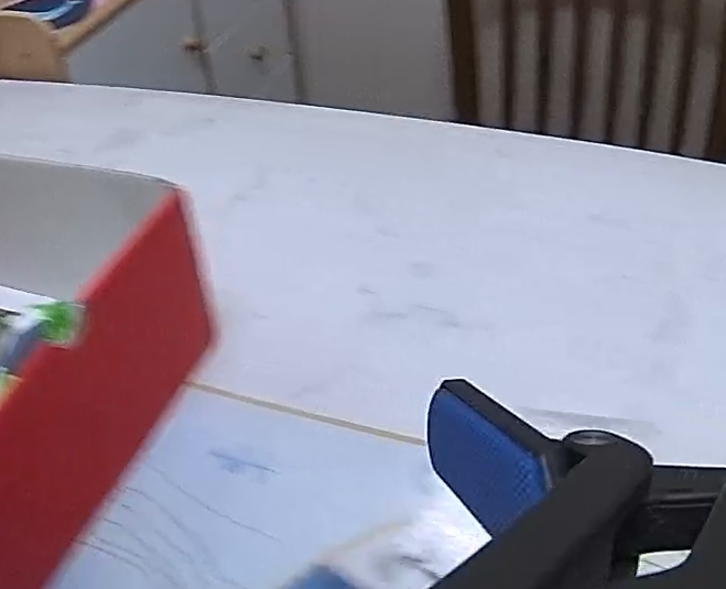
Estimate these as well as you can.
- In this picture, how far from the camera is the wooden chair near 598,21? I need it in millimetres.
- about 1111 millimetres
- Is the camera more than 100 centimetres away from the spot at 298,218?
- no
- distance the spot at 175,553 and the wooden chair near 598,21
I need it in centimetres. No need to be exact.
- about 99 centimetres
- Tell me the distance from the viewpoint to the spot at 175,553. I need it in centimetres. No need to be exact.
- about 37 centimetres
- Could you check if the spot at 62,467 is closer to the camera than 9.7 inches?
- no
